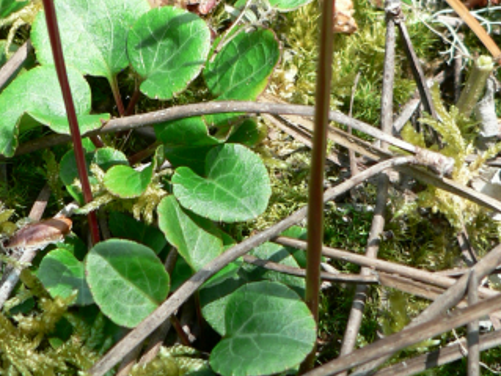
At its longest, the brown seed capsule at (40, 233) measures roughly 0.5 inches.
